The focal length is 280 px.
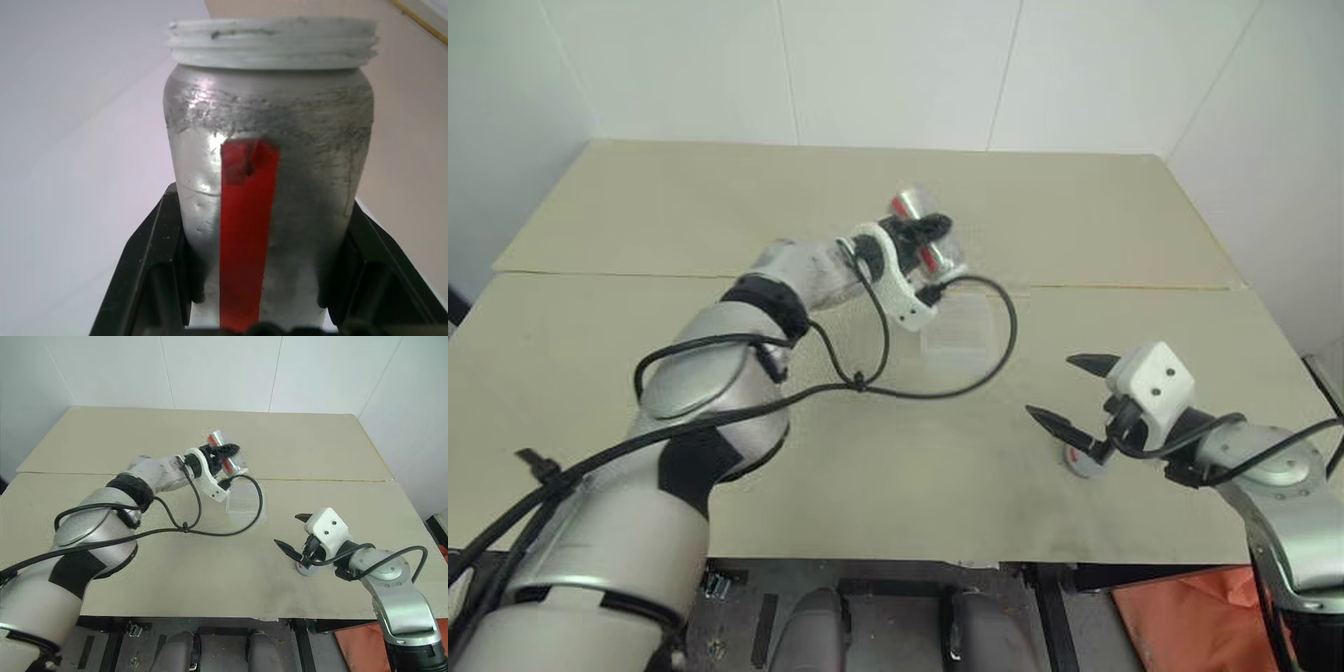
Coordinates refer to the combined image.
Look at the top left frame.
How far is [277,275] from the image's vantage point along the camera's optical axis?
6.2 cm

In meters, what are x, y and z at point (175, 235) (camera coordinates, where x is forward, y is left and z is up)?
(0.063, 0.011, -0.015)

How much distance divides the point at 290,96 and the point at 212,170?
21mm

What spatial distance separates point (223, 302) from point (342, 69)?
2.33 inches

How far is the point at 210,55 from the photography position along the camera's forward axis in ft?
0.176

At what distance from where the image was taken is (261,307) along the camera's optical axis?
0.220 feet

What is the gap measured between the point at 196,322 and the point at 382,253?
5.1cm

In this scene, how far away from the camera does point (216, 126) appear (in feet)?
0.178

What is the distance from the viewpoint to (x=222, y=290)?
65 mm

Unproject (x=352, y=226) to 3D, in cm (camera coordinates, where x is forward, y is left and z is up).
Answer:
(6.7, -3.1, -1.4)

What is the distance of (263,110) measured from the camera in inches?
2.06

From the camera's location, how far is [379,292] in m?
0.060

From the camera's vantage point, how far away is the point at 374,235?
0.214 ft
